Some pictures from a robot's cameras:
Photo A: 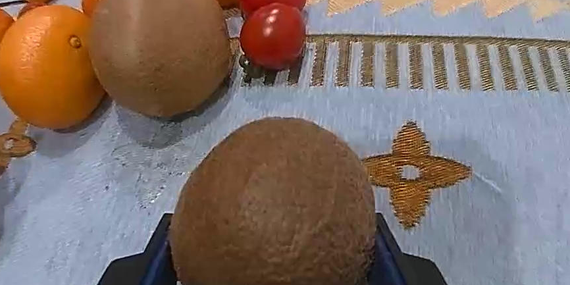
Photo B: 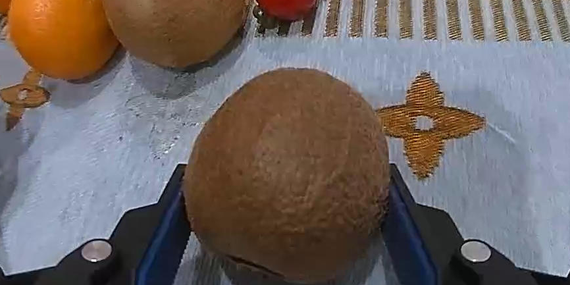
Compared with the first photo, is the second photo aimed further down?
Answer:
yes
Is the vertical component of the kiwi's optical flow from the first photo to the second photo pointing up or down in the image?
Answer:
up
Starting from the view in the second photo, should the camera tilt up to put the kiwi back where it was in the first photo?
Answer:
yes
